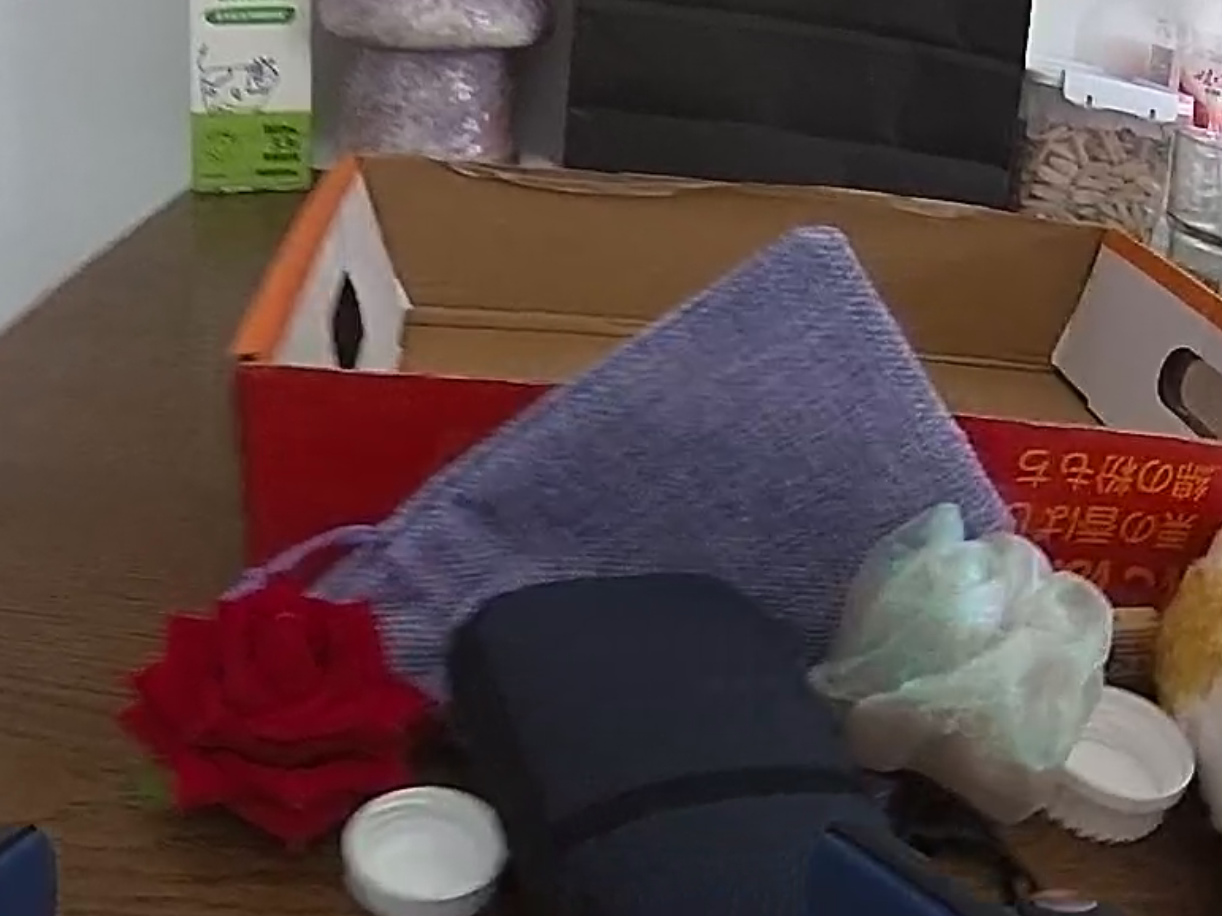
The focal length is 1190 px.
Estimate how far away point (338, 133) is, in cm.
68.1
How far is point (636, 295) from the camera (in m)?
0.474
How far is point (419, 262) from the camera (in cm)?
47.1
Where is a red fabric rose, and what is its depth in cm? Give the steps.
Position in the image: (271, 707)
Endpoints: (213, 612), (342, 822)
Size in the image = √((342 - 213)² + (822 - 612)²) = 246 px
True size ≈ 4.9 cm
Distance = focal length · true size / size in the image = 1190 · 4.9 / 246 = 23.7 cm
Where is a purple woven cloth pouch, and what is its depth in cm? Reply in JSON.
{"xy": [774, 428], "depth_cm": 24.1}
